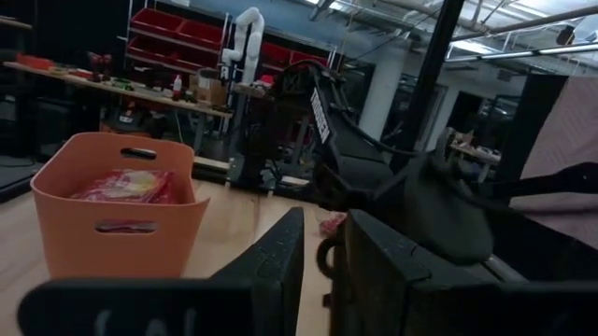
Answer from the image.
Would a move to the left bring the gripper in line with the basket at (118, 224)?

Yep

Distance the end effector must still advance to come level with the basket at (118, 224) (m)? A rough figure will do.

Roughly 0.20 m ahead of the tips.

